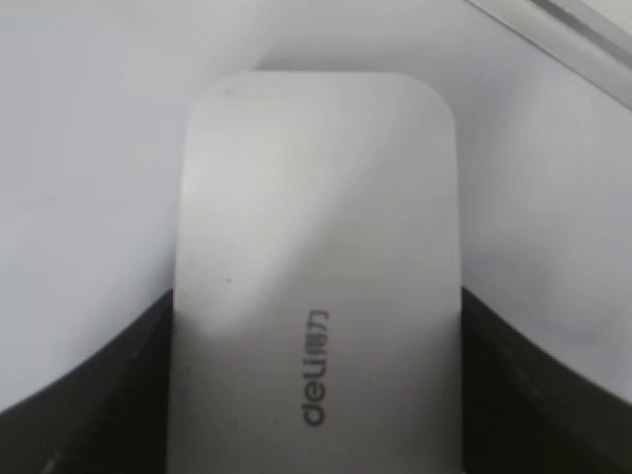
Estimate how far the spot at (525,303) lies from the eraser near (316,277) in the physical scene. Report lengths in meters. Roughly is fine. 0.07 meters
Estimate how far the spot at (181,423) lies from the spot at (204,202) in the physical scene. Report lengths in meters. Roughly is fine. 0.04 meters
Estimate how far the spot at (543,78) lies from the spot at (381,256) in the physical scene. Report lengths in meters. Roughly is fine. 0.09 meters
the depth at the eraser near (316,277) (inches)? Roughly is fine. 4 inches
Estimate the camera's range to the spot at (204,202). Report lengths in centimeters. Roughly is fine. 10 centimeters
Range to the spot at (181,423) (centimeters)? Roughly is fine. 10 centimeters
